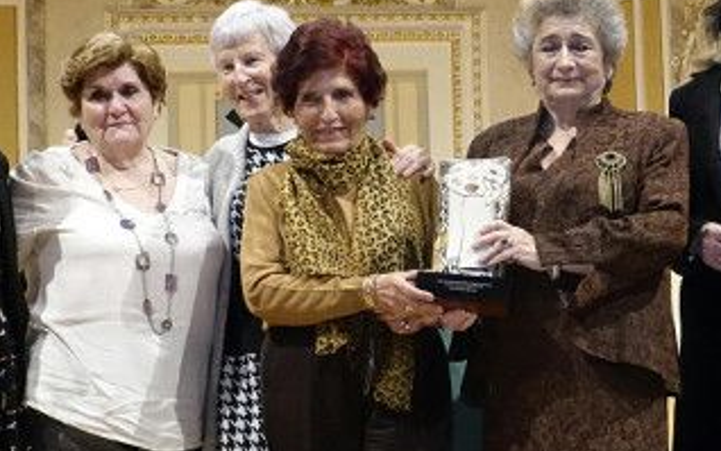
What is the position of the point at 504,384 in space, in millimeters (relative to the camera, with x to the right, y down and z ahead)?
(254, 281, 2808)

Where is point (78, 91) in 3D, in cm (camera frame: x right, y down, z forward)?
(-55, -26, 321)

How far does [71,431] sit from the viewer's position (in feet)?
9.90

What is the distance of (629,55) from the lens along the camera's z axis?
32.5ft

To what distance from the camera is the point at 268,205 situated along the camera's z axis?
116 inches

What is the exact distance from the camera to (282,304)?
282cm

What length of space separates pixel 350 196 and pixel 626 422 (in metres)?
0.67

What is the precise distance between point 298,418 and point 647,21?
24.1ft

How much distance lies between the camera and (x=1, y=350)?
3.03 m

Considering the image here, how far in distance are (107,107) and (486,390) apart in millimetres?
941

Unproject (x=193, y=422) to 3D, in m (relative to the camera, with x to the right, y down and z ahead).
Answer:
(-0.32, 0.38, 3.09)

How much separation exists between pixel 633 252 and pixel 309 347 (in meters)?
0.60

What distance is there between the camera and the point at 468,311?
8.93 feet

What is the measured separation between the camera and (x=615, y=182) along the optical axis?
2740 millimetres

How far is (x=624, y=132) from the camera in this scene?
111 inches

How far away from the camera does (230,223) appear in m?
3.23

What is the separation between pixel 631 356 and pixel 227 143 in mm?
1071

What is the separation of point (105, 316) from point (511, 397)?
0.81 metres
